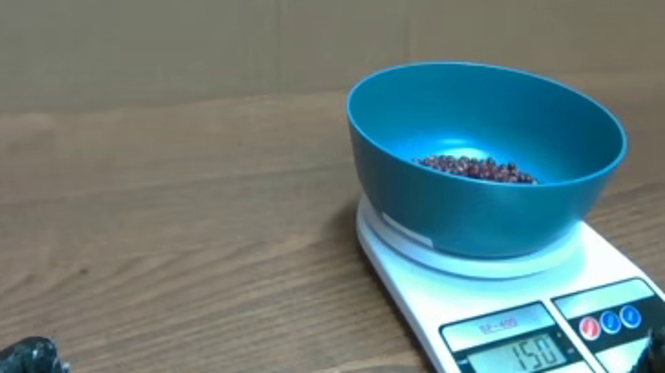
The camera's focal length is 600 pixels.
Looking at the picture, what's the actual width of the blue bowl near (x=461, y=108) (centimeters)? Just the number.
15.4
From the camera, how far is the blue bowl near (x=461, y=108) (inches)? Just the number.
17.3
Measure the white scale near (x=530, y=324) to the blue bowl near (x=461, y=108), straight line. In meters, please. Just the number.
0.174
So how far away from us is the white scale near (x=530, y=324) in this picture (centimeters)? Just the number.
32.3
